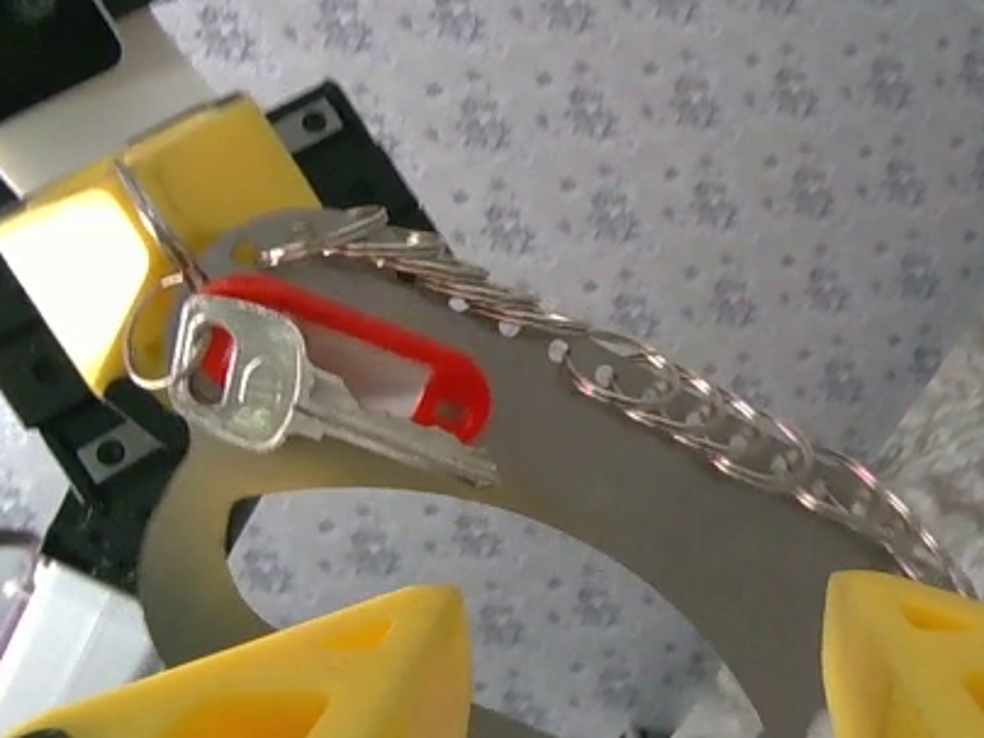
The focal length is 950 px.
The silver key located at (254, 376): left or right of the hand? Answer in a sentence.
The silver key located at (254, 376) is positioned to the gripper's left.
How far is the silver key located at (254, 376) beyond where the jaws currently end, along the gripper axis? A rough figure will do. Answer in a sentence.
For the fingertips to be even with the silver key located at (254, 376), the arm must advance 5 centimetres.
